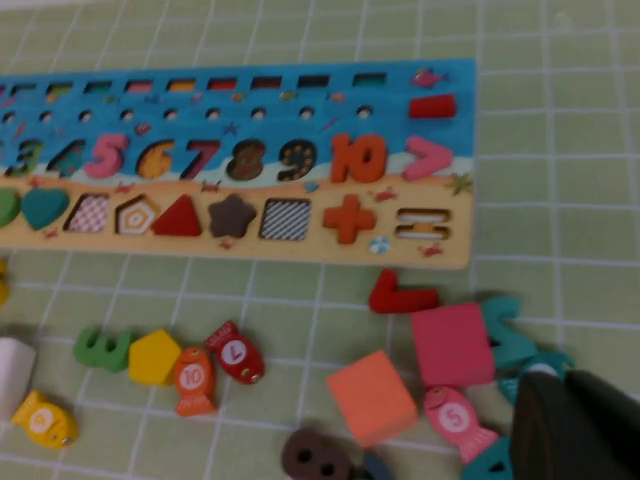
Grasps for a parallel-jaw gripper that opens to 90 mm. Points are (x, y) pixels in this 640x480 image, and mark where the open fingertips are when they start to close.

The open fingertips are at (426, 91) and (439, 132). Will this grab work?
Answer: Yes

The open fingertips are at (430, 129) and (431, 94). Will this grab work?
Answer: Yes

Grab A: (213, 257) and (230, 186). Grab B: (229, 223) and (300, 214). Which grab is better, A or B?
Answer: A

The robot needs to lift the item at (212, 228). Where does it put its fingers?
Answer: [[200, 231], [267, 209]]

